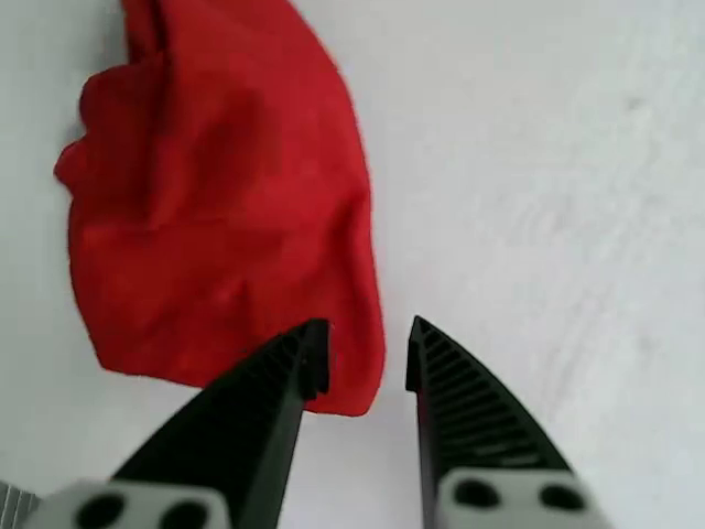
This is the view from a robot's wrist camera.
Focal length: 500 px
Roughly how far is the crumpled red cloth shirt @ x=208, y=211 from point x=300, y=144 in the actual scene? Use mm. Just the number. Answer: 49
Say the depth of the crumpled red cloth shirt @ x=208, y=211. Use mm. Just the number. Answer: 216
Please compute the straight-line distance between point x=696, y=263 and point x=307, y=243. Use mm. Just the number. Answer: 178
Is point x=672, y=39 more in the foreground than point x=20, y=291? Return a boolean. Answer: true
